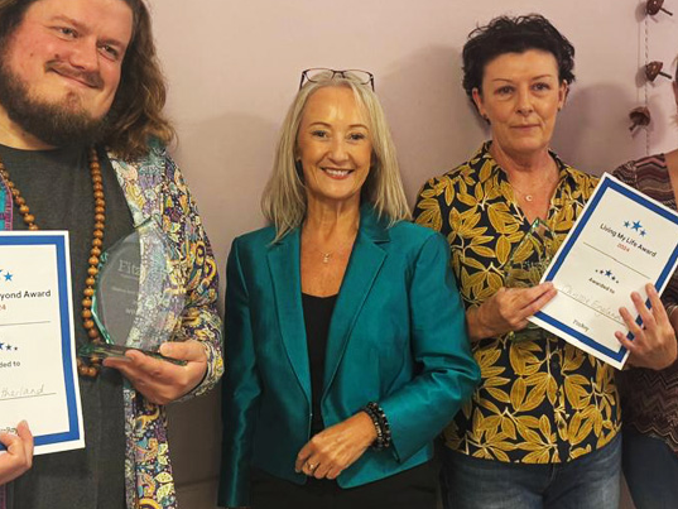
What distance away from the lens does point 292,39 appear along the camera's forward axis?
1.91 meters

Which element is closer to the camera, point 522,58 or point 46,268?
point 46,268

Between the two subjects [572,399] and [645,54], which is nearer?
[572,399]

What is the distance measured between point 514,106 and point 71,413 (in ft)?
3.64

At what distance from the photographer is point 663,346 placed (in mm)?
1681

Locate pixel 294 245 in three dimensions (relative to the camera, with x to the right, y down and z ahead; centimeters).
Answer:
(-9, -2, 166)

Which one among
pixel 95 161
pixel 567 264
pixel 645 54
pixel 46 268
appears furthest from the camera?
pixel 645 54

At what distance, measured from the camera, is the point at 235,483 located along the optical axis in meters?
1.65

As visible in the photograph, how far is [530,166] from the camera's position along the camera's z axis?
1.85m

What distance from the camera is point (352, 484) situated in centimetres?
158

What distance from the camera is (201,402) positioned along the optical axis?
1872 millimetres

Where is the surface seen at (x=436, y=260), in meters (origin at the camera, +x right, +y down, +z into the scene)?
(0.19, 0.01, 1.67)

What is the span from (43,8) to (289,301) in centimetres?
67

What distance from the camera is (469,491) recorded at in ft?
5.82

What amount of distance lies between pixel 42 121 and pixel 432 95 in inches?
41.6

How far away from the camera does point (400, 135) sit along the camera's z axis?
2.06 metres

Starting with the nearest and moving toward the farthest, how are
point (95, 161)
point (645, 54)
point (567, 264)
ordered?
point (95, 161) < point (567, 264) < point (645, 54)

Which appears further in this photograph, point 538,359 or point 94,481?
point 538,359

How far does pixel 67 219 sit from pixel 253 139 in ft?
2.16

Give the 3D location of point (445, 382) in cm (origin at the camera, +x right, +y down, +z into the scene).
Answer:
(20, 24, 160)

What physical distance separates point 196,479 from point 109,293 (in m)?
0.76

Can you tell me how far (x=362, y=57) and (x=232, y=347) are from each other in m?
0.76

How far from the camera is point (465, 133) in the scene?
213 cm
